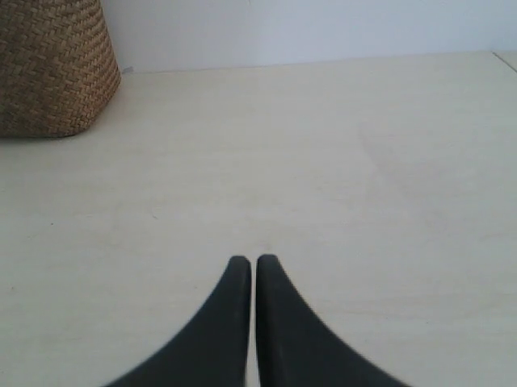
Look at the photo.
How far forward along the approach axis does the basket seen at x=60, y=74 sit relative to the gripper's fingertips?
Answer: 363 mm.
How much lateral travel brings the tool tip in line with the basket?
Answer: Left: 216 mm.
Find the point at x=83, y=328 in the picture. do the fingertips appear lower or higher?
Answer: Higher.
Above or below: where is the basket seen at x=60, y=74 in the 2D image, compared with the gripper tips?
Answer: Above.
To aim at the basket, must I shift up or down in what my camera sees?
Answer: Up.
